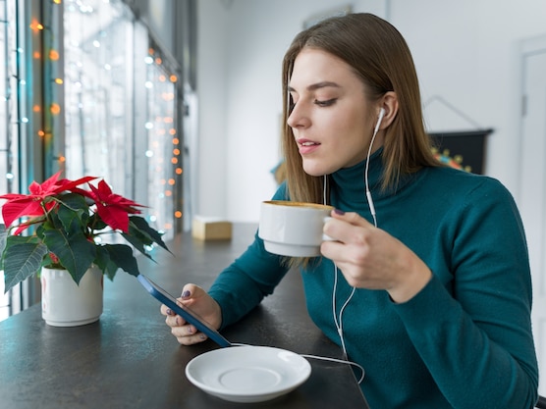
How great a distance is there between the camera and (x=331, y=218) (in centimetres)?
61

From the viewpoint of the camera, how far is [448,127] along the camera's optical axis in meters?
3.31

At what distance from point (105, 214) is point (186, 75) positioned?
3.66m

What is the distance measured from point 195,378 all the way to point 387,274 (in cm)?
29

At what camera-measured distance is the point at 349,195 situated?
1.01 meters

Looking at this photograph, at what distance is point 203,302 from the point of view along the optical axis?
887 millimetres

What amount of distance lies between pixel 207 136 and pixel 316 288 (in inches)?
169

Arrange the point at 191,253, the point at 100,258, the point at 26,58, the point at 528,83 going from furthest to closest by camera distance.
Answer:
the point at 528,83
the point at 191,253
the point at 26,58
the point at 100,258

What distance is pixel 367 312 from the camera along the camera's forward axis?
34.5 inches

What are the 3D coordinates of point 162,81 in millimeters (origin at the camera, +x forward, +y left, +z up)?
(3582, 881, 978)

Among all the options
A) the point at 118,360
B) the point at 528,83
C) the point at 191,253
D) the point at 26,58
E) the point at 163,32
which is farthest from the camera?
the point at 163,32

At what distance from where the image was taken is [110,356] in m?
0.73

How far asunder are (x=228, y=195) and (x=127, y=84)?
2.78 m

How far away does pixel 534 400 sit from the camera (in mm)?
719

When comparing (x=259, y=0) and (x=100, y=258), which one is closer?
(x=100, y=258)

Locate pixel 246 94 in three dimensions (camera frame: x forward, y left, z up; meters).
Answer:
(5.16, 0.30, 1.26)

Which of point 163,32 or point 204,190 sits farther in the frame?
point 204,190

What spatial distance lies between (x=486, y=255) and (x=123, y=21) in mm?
2525

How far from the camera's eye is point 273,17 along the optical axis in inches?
192

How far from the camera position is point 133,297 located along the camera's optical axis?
3.65 feet

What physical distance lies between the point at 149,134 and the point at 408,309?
111 inches

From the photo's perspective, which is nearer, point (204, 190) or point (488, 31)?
point (488, 31)

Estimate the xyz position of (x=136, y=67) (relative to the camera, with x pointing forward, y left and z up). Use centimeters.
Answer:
(293, 89, 90)
